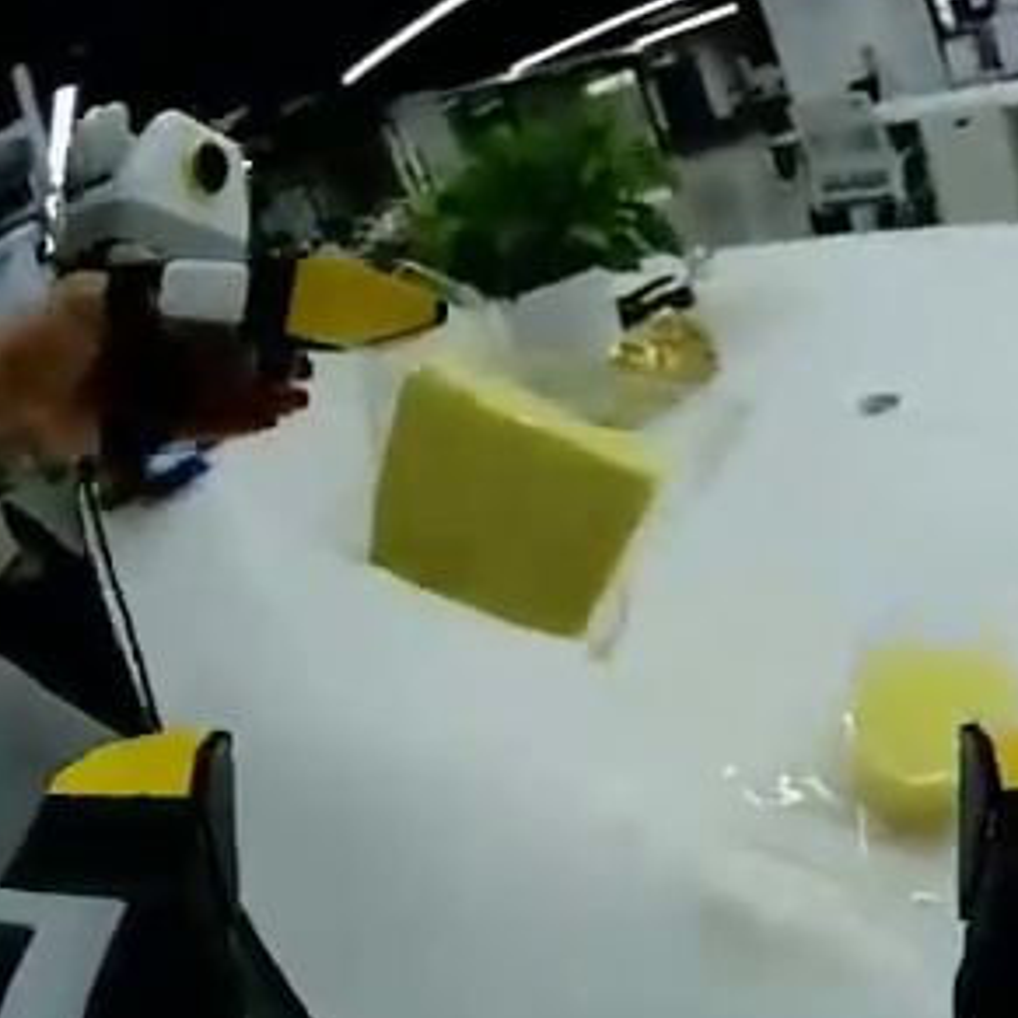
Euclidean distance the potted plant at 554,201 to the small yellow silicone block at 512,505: 69.7 centimetres
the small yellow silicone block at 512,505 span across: 7.4 centimetres
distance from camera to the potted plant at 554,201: 84.6 centimetres
